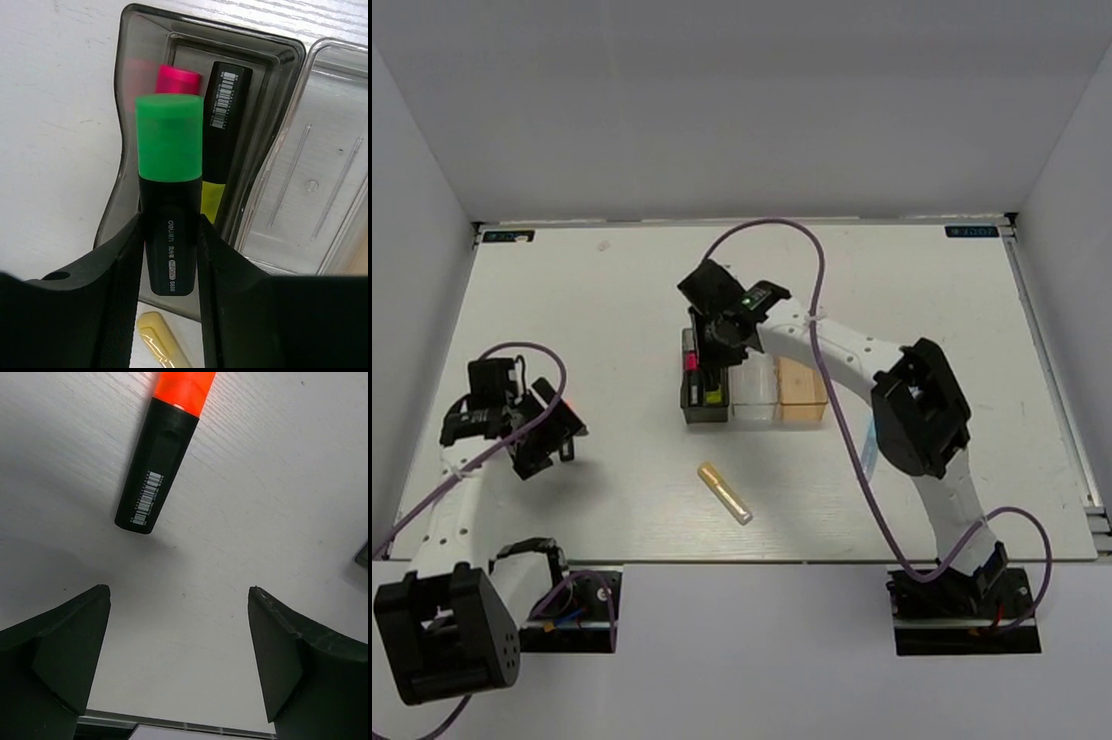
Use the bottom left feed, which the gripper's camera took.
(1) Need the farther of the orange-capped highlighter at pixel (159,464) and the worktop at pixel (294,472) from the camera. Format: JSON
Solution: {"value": "worktop"}
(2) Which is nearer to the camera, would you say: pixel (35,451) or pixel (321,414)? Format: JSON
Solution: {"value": "pixel (35,451)"}
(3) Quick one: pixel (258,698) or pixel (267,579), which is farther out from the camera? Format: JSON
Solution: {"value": "pixel (258,698)"}
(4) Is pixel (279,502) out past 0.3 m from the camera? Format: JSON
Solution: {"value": false}
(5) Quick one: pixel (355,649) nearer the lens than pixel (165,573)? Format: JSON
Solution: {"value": true}
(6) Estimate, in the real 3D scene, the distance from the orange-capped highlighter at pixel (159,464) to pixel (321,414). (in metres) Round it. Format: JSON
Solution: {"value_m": 0.12}
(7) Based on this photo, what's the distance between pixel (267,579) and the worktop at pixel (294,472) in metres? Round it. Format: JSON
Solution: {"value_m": 0.09}
